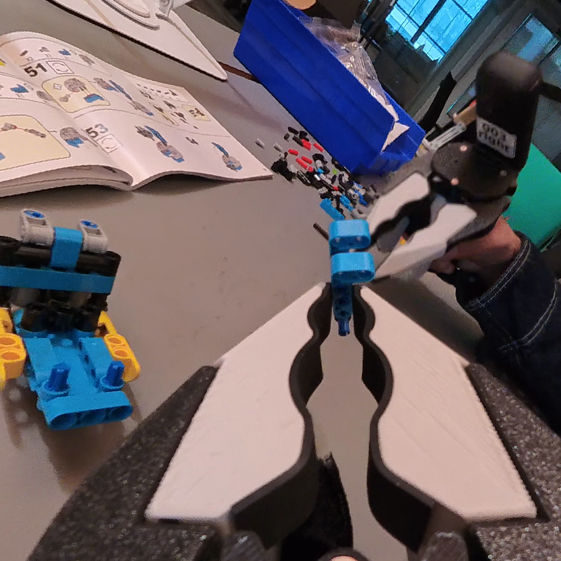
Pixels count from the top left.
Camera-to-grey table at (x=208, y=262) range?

10.7 inches

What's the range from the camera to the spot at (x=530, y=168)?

51.0 inches

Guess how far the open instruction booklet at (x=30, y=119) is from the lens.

9.5 inches

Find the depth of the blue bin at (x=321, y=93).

24.0 inches

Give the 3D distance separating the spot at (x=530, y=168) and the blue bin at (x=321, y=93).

42.0 inches

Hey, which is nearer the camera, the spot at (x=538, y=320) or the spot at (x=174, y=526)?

The spot at (x=174, y=526)

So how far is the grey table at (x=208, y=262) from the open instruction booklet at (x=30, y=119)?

4.4 inches

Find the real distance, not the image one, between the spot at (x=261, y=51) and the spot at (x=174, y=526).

27.3 inches

